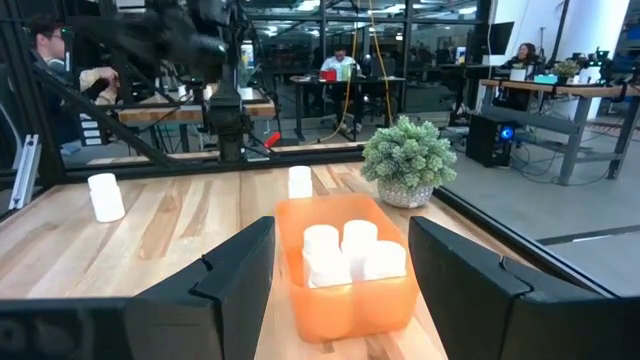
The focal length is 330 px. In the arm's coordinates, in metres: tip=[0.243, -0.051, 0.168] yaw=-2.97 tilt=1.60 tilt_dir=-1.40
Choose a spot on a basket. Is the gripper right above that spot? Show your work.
Basket: pixel (349, 270)
Where the gripper would land: below the picture
Offset right in the picture ≈ 0.016 m
Offset up in the picture ≈ 0.173 m
Picture right, in the arm's axes = (cos(yaw), sin(yaw)) = (cos(-2.97), sin(-2.97)) = (-0.985, -0.171)
Picture up, in the arm's axes = (-sin(yaw), cos(yaw)) = (0.171, -0.985)
Move = offset right * picture right + offset up * picture up = 0.016 * (-0.985, -0.171) + 0.173 * (0.171, -0.985) = (0.014, -0.173) m
Goal = tip + move = (0.243, -0.051) + (0.014, -0.173) = (0.257, -0.224) m
Length of the move = sqrt(0.014^2 + (-0.173)^2) = 0.174 m
Lined up (within 0.02 m)? 0.174 >= 0.02, so no
